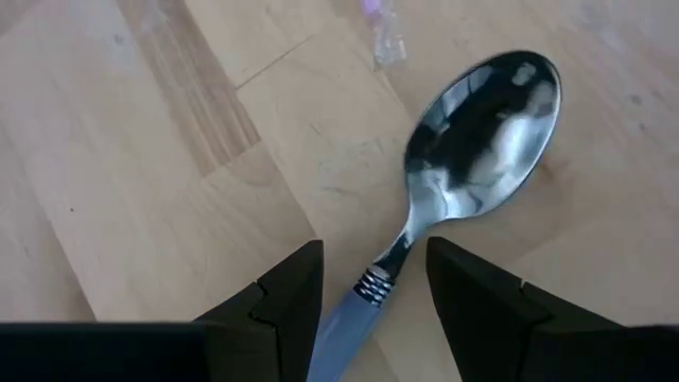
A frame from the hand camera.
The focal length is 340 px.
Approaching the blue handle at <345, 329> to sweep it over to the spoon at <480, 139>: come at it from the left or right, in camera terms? left
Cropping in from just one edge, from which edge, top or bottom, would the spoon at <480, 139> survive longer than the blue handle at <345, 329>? bottom
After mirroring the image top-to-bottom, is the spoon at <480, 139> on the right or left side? right
